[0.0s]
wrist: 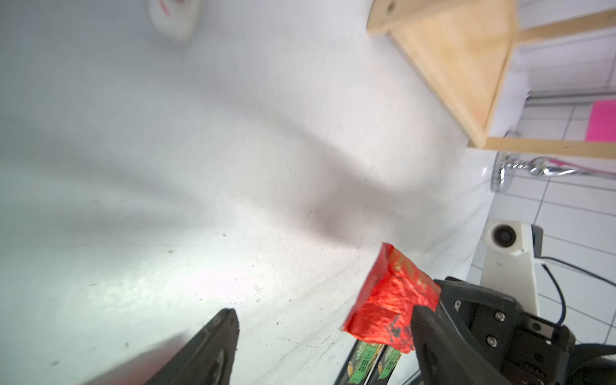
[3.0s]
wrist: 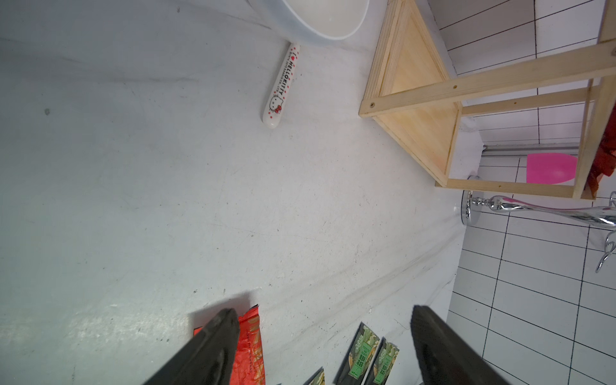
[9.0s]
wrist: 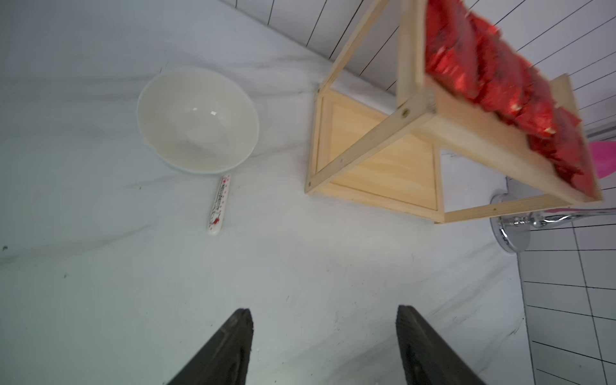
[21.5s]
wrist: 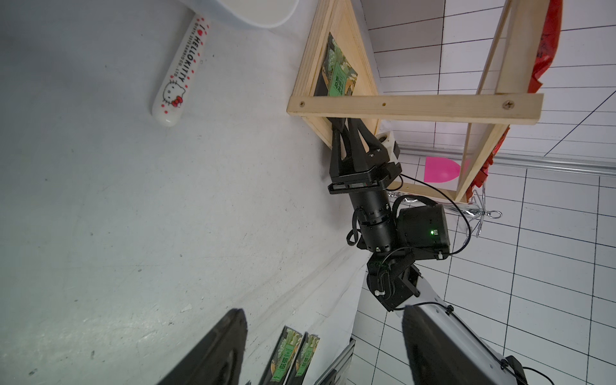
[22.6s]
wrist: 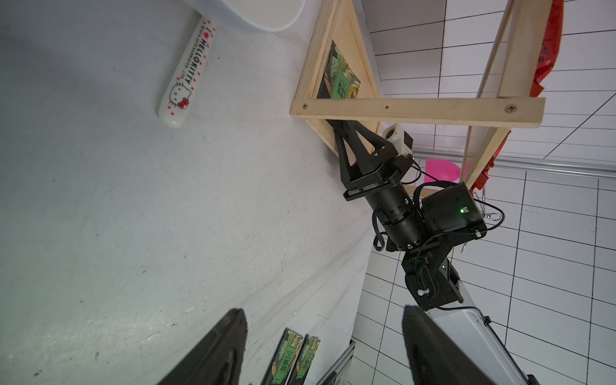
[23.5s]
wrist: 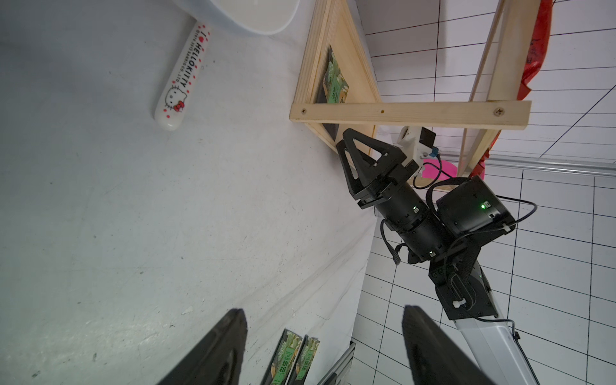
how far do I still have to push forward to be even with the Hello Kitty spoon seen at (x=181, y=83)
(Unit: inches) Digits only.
4.4
